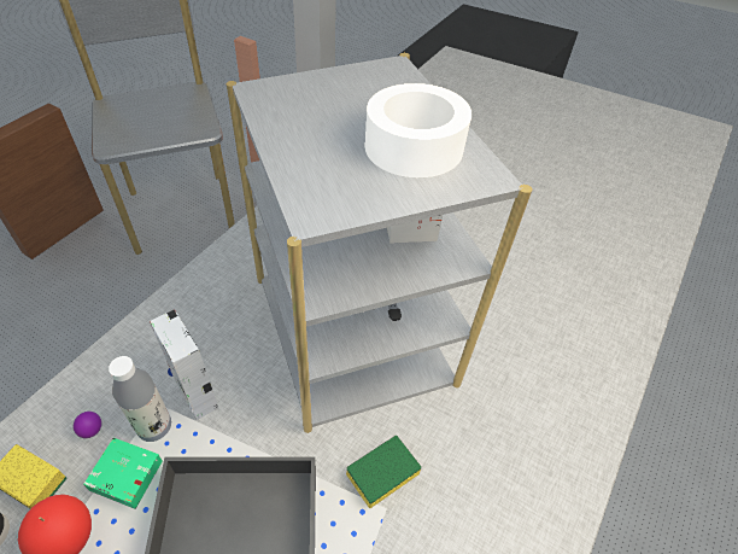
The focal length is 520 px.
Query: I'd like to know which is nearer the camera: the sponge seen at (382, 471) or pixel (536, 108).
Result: The sponge seen at (382, 471)
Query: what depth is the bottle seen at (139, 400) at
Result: 67.6 cm
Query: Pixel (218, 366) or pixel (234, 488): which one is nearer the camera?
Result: Pixel (234, 488)
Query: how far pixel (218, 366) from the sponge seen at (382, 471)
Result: 32.1 cm
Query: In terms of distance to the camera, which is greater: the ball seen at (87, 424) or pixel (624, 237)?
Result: Pixel (624, 237)
